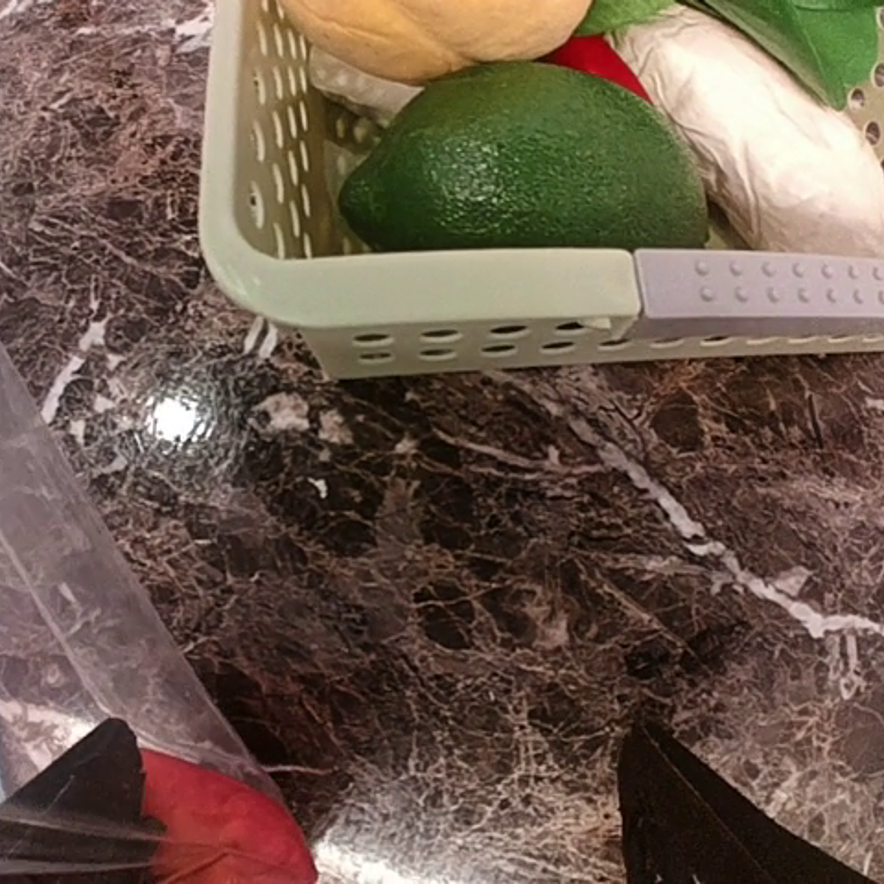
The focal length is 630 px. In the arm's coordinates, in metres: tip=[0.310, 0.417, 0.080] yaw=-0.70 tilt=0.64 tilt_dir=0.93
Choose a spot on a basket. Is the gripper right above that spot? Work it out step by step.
Basket: at (418, 312)
Spot straight below the gripper: (391, 688)
Offset right in the image ~ 0.006 m
Offset up in the image ~ 0.067 m
Image right, in the arm's axes = (cos(yaw), sin(yaw)) = (cos(-0.70), sin(-0.70)) = (0.765, -0.644)
Image up, in the arm's axes = (-sin(yaw), cos(yaw)) = (0.644, 0.765)
Move = offset right * image right + offset up * image up = 0.006 * (0.765, -0.644) + 0.067 * (0.644, 0.765) = (0.048, 0.047) m
New position = tip + move = (0.310, 0.417) + (0.048, 0.047) = (0.358, 0.464) m
Distance to move = sqrt(0.048**2 + 0.047**2) = 0.067 m
Lined up (within 0.02 m)? 0.067 >= 0.02, so no
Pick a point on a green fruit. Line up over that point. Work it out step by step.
Green fruit: at (512, 155)
Spot straight below the gripper: (391, 688)
Offset right in the image ~ 0.026 m
Offset up in the image ~ 0.108 m
Image right, in the arm's axes = (cos(yaw), sin(yaw)) = (cos(-0.70), sin(-0.70)) = (0.765, -0.644)
Image up, in the arm's axes = (-sin(yaw), cos(yaw)) = (0.644, 0.765)
Move = offset right * image right + offset up * image up = 0.026 * (0.765, -0.644) + 0.108 * (0.644, 0.765) = (0.089, 0.066) m
New position = tip + move = (0.310, 0.417) + (0.089, 0.066) = (0.399, 0.483) m
Distance to move = sqrt(0.089**2 + 0.066**2) = 0.111 m
Already lined up (within 0.02 m)? 0.111 >= 0.02, so no
